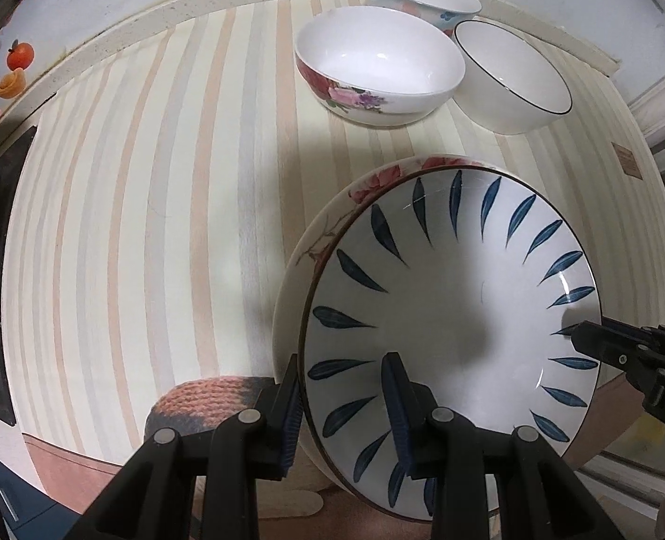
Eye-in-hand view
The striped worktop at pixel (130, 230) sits 174 millimeters from the camera.
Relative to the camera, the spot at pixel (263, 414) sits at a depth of 76 millimeters.
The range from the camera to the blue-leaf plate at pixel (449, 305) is 150 millimeters.
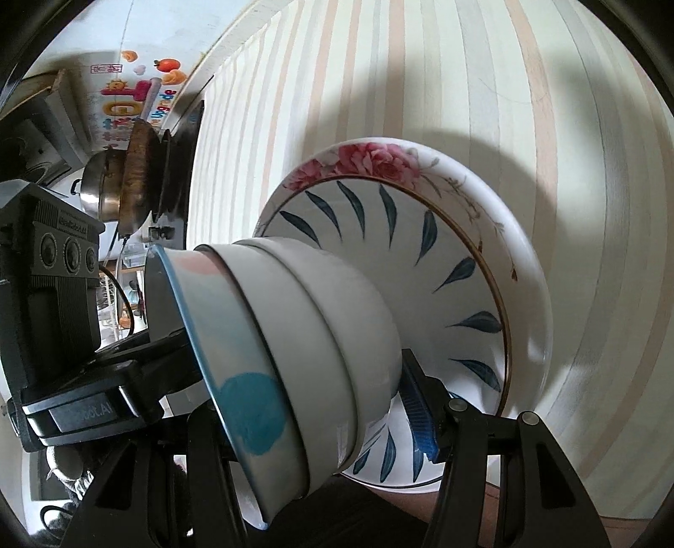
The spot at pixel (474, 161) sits 103 millimeters from the camera.
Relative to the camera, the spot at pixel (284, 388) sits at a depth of 63 millimeters.
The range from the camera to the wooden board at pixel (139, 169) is 358 millimeters.
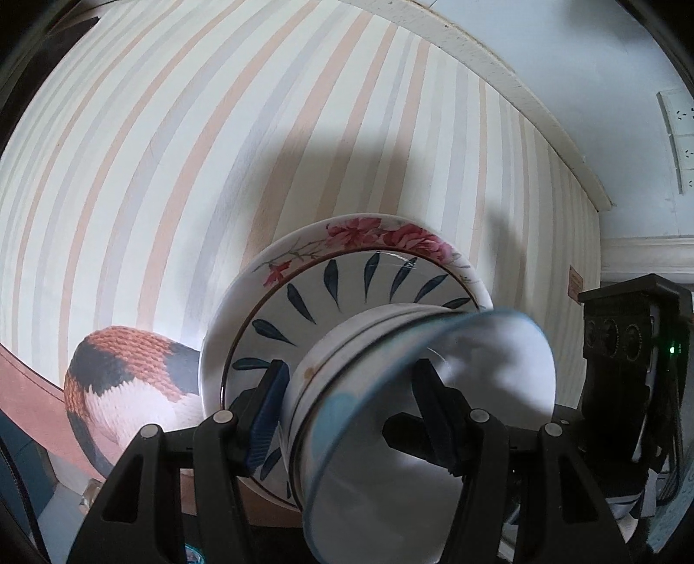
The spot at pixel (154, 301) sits 138 millimeters from the camera.
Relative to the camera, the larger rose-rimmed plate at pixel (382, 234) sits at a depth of 143 millimeters.
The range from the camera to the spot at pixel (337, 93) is 172 millimeters.
